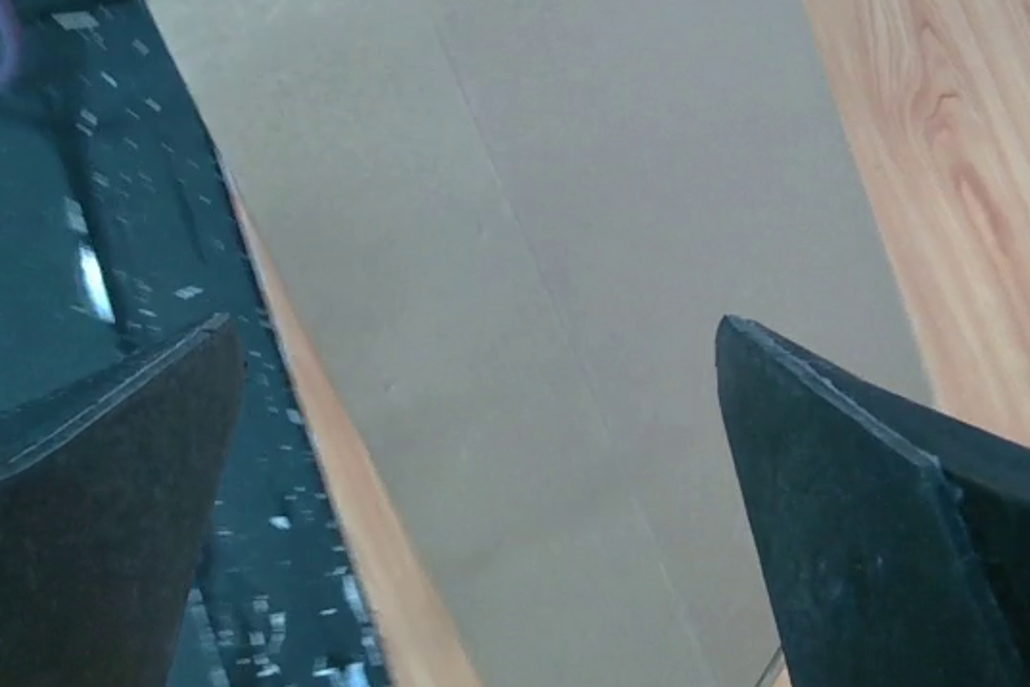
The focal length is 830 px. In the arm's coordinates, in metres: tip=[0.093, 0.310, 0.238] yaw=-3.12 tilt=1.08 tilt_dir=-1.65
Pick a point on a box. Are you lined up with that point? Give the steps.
Box: pixel (511, 87)
Where the gripper would land if it went straight down: (429, 347)
Error right in the picture ≈ 0.021 m
Error up in the picture ≈ 0.067 m
Picture right, in the arm's axes = (cos(yaw), sin(yaw)) = (cos(-3.12), sin(-3.12)) = (-1.000, -0.022)
Picture up, in the arm's axes = (-sin(yaw), cos(yaw)) = (0.022, -1.000)
Move = error right · picture right + error up · picture up = 0.021 · (-1.000, -0.022) + 0.067 · (0.022, -1.000) = (-0.020, -0.067) m
Goal = tip + move = (0.093, 0.310) + (-0.020, -0.067) = (0.073, 0.243) m
Distance to move = √((-0.020)² + (-0.067)²) = 0.070 m
Lined up (within 0.02 m)? 0.070 ≥ 0.02, so no
